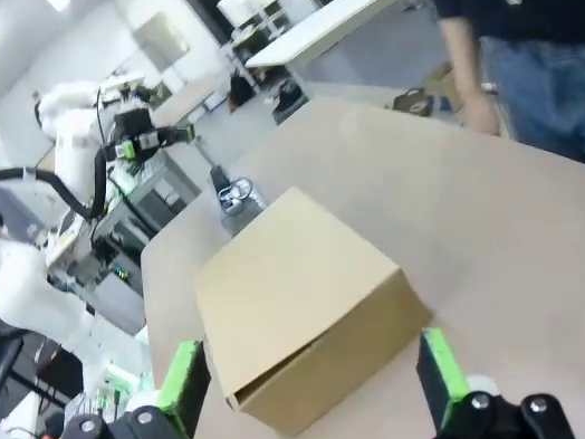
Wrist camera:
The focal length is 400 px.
**Question:** What distance separates the point at <174, 346> from the camera? Round it. Write numbers in words.
**Answer:** fifty-eight centimetres

**Question:** What's the spatial distance between the point at <444, 221> and the point at <174, 346>? Round it. Write numbers in words.
**Answer:** forty-three centimetres

**Question:** How far is it from the point at <316, 78> over to the point at <479, 162>? Round it. Write numbers in words.
**Answer:** three hundred eighty centimetres

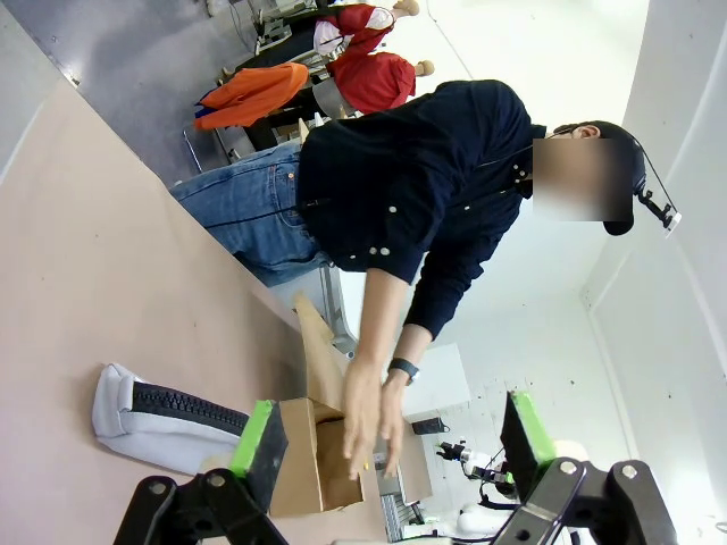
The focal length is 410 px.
**Question:** What distance separates the point at <502, 308> from the camera? Round it. Write numbers in words.
**Answer:** three hundred fifty centimetres

**Question:** What's the spatial distance between the point at <502, 308> and the point at <232, 438>? Round it. Write numbers in words.
**Answer:** three hundred forty centimetres

**Question:** How far is it from the point at <452, 472> over to the point at <151, 408>? Round it. Write numbers in words.
**Answer:** three hundred twenty-six centimetres

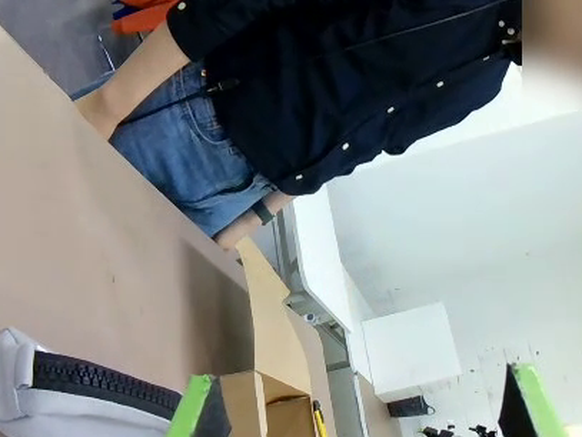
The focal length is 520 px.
**Question:** What distance separates the point at <441, 260> from the camera? Round it. Write numbers in words.
**Answer:** three hundred twenty-six centimetres

**Question:** What's the spatial distance between the point at <435, 277> and the point at <441, 260>? Round it. Write numbers in words.
**Answer:** twenty-four centimetres

**Question:** How far is it from the point at <482, 306> over to the point at <263, 280>? Round it. Write numbers in words.
**Answer:** three hundred one centimetres

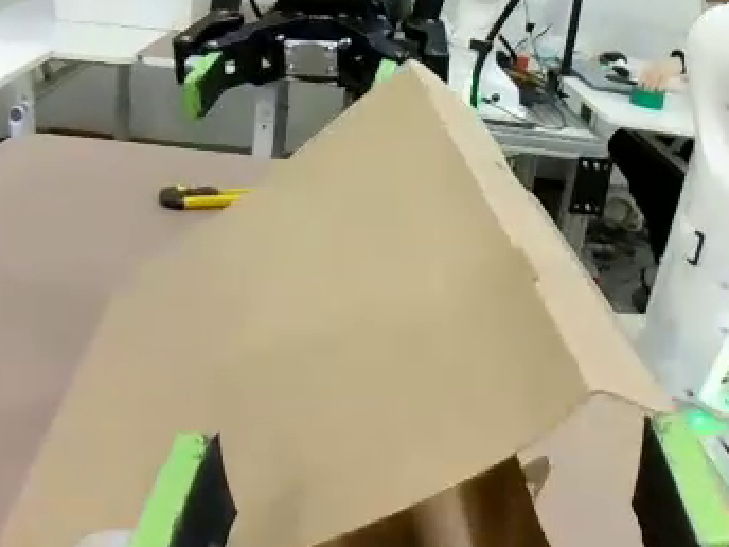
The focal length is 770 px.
**Question:** What distance separates the point at <721, 285> from the camera? Round it. Write numbers in words.
**Answer:** sixty-eight centimetres

**Question:** What's the spatial distance between the point at <524, 85> and the point at <672, 130>? Round it. Write numbers in words.
**Answer:** forty-two centimetres

**Question:** How far is it from the point at <151, 113> over to the point at <68, 327>? Round it. Write numbers in words.
**Answer:** two hundred forty-five centimetres

